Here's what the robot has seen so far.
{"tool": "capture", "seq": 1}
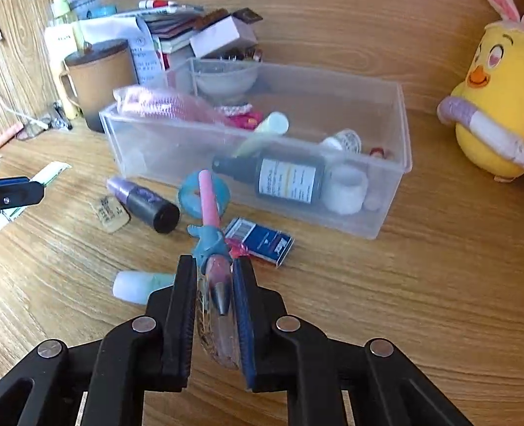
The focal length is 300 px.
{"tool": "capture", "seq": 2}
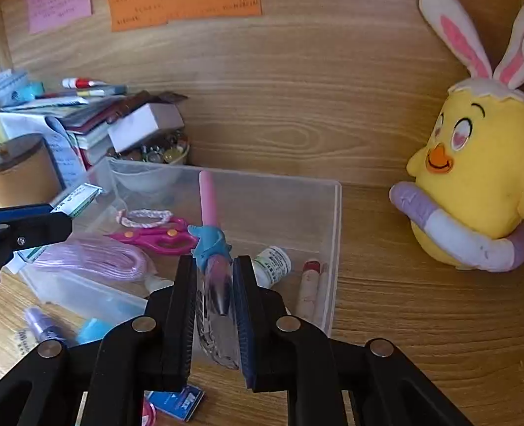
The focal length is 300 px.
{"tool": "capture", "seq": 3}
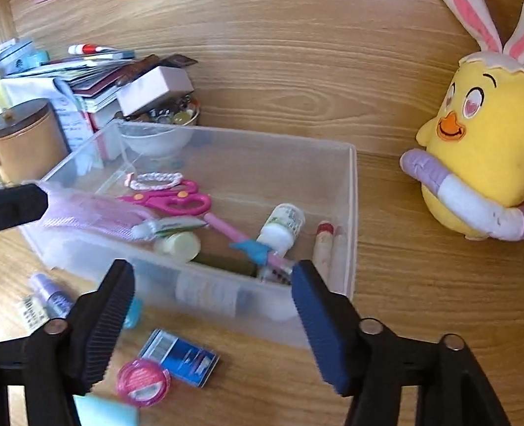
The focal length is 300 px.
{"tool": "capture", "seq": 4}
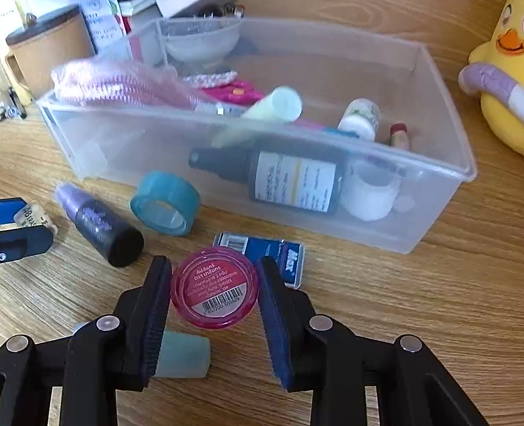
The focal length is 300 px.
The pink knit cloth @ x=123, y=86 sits 13.4 cm from the camera.
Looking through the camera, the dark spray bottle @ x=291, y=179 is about 15.1 cm away.
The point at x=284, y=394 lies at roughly 12.6 cm from the camera.
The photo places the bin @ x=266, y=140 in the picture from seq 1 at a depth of 20.0 cm.
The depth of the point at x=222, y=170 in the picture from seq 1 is 23.8 cm.
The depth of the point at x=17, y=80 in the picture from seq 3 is 25.6 cm.
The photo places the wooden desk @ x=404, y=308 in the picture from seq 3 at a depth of 21.9 cm.
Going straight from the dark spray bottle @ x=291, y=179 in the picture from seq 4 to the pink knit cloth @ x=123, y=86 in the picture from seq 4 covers 9.9 cm.
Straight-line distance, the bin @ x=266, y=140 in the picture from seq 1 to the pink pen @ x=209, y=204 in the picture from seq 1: 6.6 cm.
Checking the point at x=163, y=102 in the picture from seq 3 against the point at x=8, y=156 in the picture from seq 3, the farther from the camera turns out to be the point at x=163, y=102 in the picture from seq 3.
